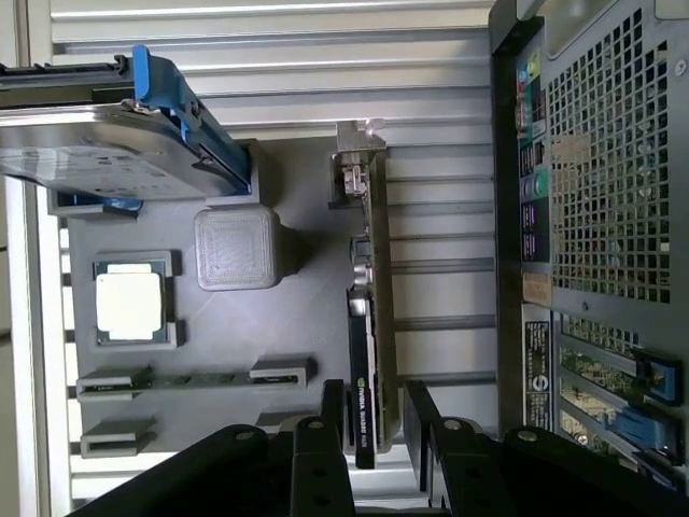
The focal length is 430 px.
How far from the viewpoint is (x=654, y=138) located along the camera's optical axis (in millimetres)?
151

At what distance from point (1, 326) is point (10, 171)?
25.52 inches

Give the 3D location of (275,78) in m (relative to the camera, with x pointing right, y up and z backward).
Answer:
(-0.048, 0.127, -0.290)

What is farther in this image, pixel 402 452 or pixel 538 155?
pixel 402 452

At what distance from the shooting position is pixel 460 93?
0.289 m

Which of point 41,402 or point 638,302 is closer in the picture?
point 638,302

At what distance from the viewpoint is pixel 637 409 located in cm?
15.9

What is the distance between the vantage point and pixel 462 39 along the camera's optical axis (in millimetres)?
287

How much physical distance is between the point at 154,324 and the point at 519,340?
0.236 metres

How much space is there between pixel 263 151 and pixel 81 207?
0.113m

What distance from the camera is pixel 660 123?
0.486 ft

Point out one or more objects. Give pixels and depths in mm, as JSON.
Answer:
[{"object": "square silver processor chip", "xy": [130, 301], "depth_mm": 272}, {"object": "grey moulded parts tray", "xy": [300, 334], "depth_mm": 287}, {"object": "gpu", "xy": [362, 345], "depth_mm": 213}]

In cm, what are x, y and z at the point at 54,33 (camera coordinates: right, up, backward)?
(-20.1, 15.8, -29.1)

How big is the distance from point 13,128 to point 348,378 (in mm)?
222

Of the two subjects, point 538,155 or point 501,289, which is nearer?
point 538,155

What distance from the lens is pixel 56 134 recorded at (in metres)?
0.150

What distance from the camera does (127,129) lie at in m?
0.150

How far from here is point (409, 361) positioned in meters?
0.293
